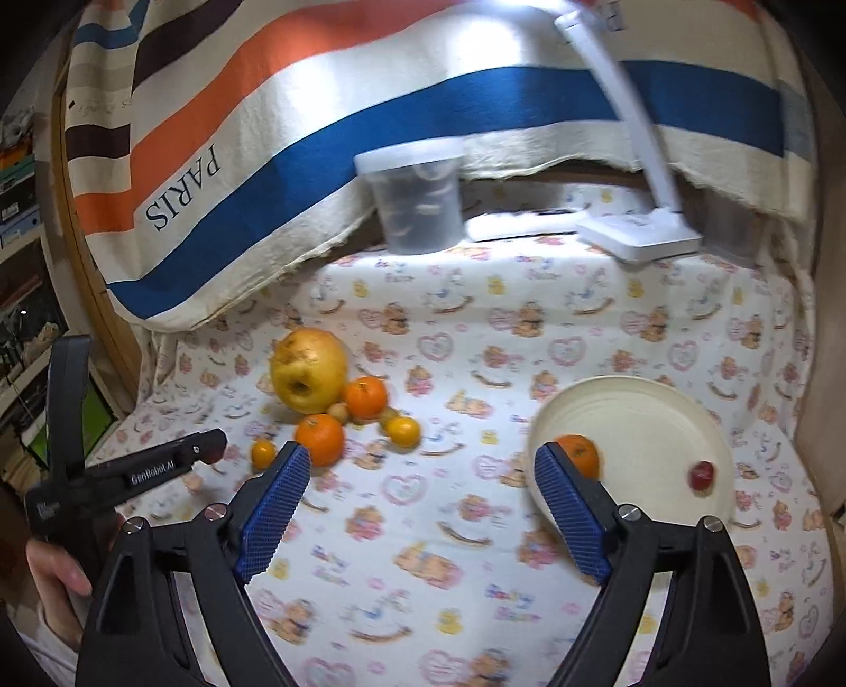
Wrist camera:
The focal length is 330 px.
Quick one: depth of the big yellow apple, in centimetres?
~30.3 cm.
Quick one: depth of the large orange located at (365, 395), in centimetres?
~31.3 cm.
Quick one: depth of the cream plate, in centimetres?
~24.2 cm.
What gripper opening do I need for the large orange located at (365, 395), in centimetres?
~4.3 cm.
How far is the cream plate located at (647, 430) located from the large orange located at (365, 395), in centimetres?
~27.5 cm.
